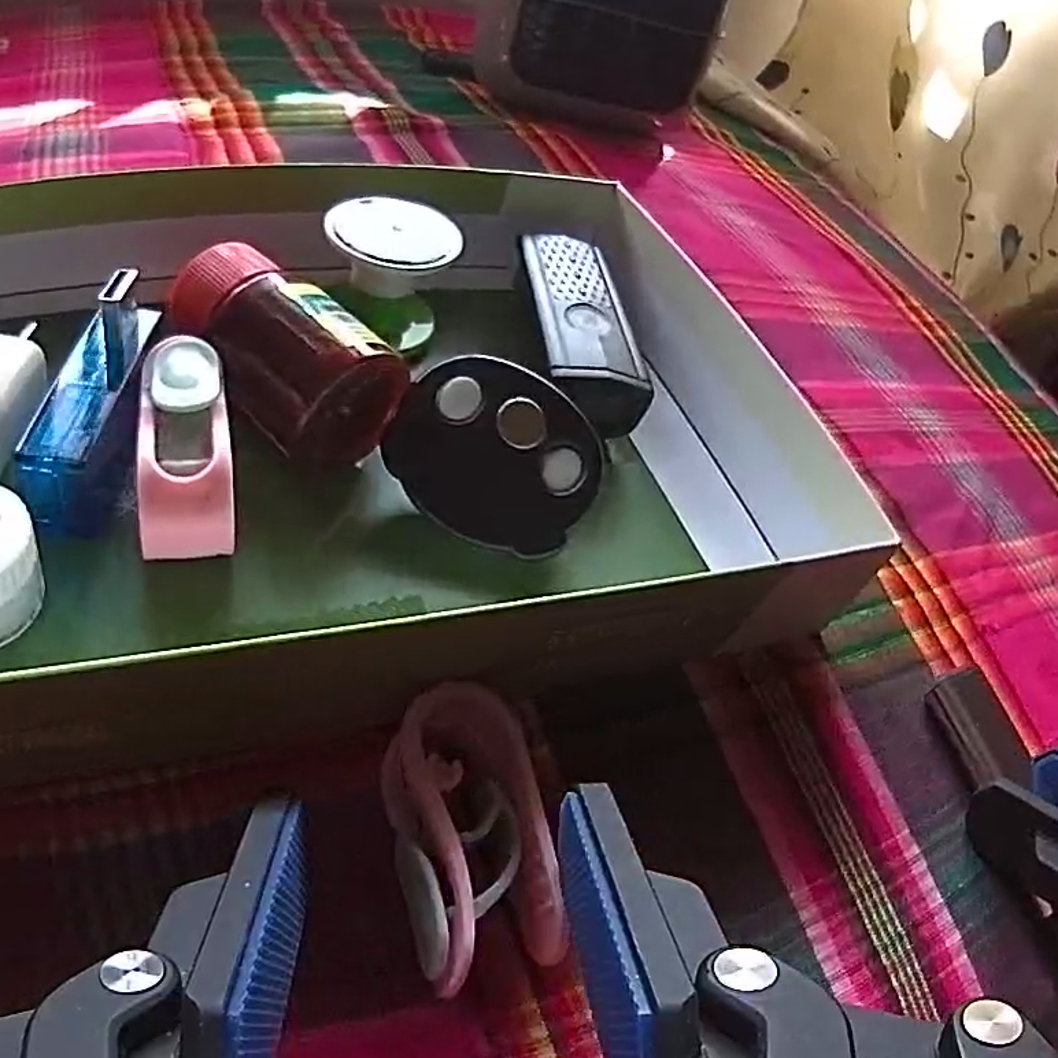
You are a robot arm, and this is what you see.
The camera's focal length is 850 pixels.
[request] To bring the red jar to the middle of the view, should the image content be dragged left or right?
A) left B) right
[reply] B
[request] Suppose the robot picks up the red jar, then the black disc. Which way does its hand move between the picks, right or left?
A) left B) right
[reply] B
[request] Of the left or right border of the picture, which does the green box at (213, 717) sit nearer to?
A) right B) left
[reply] B
